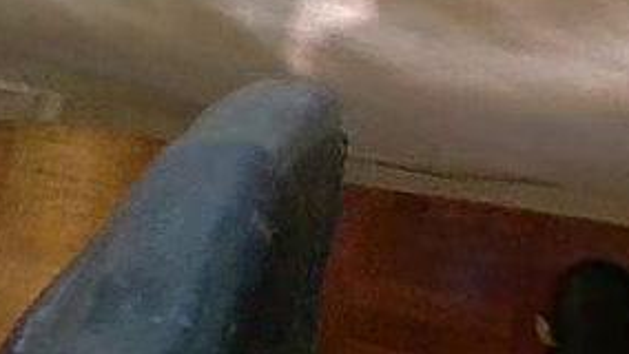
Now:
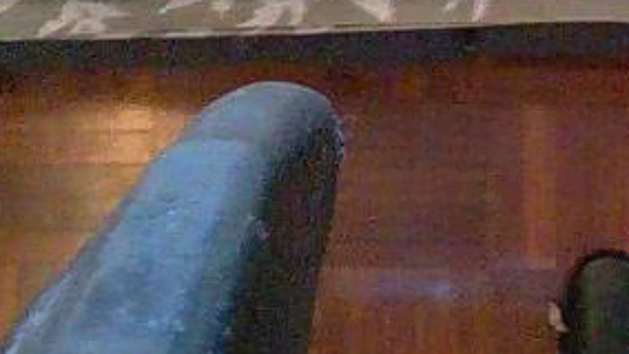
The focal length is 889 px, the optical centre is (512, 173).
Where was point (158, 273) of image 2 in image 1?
on the gripper
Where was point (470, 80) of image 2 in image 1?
hidden
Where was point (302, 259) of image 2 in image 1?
on the gripper
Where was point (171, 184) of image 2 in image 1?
on the gripper
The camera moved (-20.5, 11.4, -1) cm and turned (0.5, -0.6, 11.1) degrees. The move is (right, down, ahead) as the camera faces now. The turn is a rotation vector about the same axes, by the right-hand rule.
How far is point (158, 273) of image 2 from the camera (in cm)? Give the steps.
Match in image 1: it moves with the camera, so can't triangulate
Estimated depth ≈ 6.1 cm
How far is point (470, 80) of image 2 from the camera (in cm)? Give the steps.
Match in image 1: hidden, so can't triangulate
Estimated depth ≈ 69.3 cm
